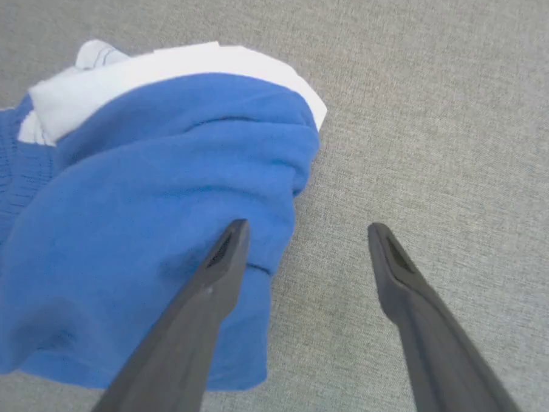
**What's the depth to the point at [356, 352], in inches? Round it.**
Approximately 6 inches

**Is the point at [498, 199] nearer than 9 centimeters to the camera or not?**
No

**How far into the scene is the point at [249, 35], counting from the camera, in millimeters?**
Approximately 174 millimeters

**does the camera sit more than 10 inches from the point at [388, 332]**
No

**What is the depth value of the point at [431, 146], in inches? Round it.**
Approximately 6 inches

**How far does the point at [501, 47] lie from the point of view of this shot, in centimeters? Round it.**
Approximately 16 centimeters

